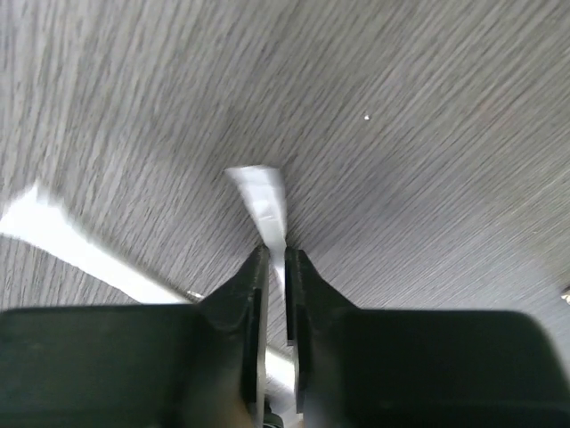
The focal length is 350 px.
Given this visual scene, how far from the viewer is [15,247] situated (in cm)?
13.0

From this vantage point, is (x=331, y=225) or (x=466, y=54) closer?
(x=466, y=54)

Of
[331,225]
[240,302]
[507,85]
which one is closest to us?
[240,302]

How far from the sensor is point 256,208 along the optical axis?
0.131m

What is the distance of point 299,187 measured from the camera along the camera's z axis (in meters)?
0.128

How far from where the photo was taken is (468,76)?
4.17 inches

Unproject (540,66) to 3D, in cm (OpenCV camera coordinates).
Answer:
(7.9, -4.6, 10.7)

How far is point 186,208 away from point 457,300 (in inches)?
6.51

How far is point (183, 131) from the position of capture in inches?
4.19

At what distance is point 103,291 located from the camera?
154mm

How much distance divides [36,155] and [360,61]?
0.101 meters

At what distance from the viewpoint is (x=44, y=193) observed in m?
0.115

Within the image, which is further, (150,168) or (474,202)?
(474,202)

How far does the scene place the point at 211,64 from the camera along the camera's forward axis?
0.308ft

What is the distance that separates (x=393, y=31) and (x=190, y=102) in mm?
60

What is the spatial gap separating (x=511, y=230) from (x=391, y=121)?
0.314 feet

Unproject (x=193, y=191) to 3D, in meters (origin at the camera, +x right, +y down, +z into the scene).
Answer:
(-0.033, -0.008, 0.123)

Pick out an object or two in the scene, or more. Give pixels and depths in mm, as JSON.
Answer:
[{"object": "thin white paper strip", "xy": [263, 200], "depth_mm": 129}]
